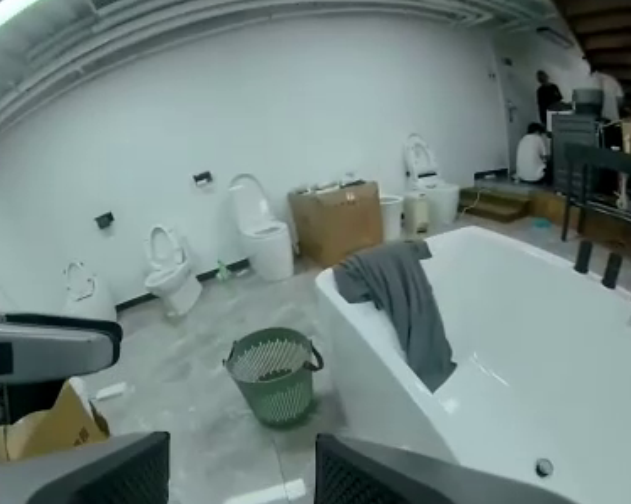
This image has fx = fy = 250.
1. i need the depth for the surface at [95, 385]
1.13 m.
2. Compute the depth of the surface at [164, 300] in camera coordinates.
1.81 m.
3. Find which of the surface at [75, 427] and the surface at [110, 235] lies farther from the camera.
The surface at [110, 235].
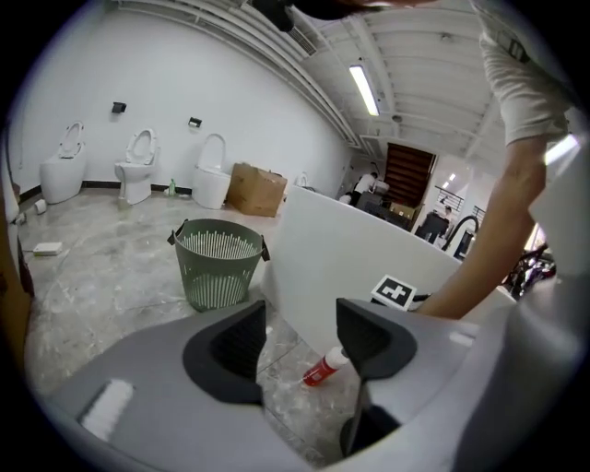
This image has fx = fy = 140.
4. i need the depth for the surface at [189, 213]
1.22 m.
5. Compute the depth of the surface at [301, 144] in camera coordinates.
2.74 m.
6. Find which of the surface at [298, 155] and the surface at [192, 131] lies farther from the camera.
The surface at [298, 155].
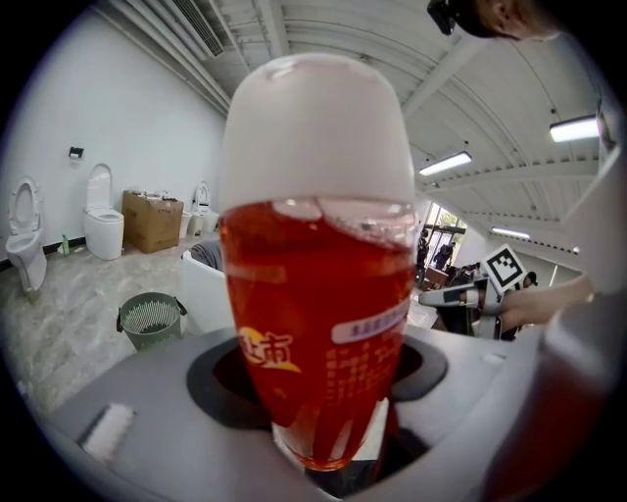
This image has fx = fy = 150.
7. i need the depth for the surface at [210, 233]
2.61 m.
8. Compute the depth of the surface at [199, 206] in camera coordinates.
2.50 m.
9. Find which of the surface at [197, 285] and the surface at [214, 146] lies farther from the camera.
The surface at [214, 146].
